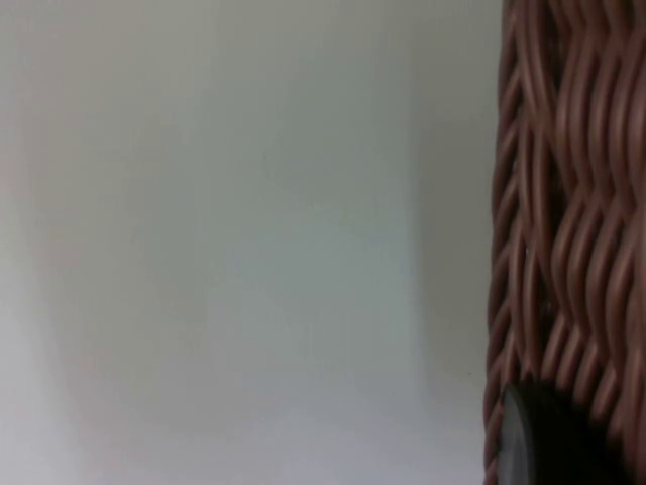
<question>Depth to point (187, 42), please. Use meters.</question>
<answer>0.232 meters</answer>
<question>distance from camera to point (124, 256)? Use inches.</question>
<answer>9.3 inches</answer>
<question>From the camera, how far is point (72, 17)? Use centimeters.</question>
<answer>21.7 centimeters</answer>
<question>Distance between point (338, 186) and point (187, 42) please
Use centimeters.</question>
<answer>8.1 centimeters</answer>
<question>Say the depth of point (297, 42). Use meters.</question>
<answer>0.244 meters</answer>
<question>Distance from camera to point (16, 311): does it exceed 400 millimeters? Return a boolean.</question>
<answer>false</answer>
